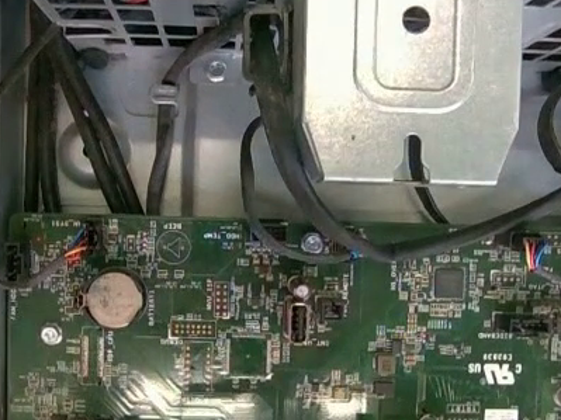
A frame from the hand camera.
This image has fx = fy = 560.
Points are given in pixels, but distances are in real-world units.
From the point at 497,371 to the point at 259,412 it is 9.0 centimeters.
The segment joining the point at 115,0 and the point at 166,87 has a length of 5.1 centimeters.
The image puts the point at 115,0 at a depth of 16.2 centimeters.
